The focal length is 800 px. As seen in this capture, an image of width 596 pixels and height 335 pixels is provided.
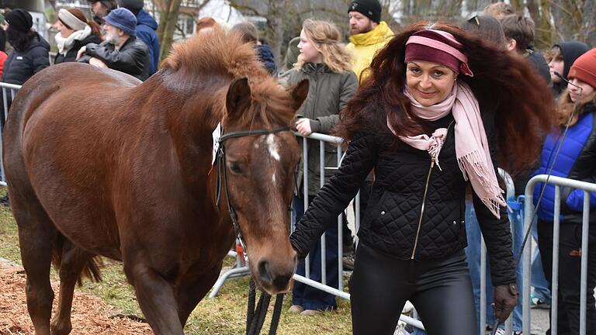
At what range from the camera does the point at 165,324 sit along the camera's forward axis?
12.2 ft

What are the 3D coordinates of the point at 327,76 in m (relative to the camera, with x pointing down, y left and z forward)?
(-0.68, -0.22, 5.99)

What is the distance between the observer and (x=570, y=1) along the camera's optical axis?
1681 cm

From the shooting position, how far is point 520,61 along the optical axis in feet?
11.2

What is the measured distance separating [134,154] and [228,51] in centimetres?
67

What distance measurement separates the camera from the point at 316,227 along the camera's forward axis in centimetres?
347

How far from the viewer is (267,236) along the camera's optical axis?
10.2ft

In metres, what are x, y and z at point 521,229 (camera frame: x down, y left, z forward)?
(0.36, -1.30, 4.65)

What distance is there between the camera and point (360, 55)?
264 inches

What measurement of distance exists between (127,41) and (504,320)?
17.3ft

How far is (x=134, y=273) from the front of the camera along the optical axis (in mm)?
3857

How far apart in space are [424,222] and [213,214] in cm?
104

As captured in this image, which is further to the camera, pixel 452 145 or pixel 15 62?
pixel 15 62

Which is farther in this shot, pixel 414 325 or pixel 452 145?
pixel 414 325

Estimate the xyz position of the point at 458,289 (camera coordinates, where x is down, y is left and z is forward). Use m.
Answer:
(0.50, -0.66, 3.29)

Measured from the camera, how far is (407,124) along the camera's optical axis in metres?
3.30

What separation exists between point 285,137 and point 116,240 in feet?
4.74

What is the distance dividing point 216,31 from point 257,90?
2.35 feet

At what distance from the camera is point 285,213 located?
3.17m

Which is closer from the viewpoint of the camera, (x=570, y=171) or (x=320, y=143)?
(x=570, y=171)

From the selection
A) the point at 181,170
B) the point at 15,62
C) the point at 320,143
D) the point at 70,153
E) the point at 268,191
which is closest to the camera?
the point at 268,191

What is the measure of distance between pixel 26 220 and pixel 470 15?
3257 mm

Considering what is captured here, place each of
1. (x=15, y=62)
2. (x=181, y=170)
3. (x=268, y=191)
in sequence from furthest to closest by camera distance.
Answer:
(x=15, y=62) > (x=181, y=170) > (x=268, y=191)
